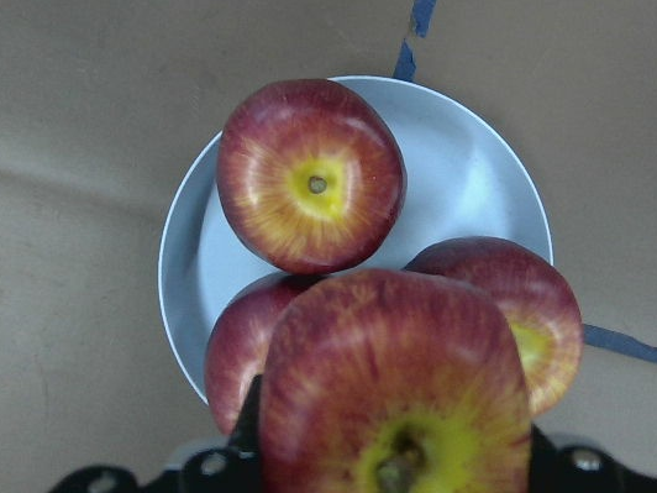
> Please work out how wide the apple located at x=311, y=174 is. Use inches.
About 2.8 inches.
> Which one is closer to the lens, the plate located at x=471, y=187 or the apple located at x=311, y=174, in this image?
The apple.
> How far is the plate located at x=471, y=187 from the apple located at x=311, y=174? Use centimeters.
About 10.4 centimeters.
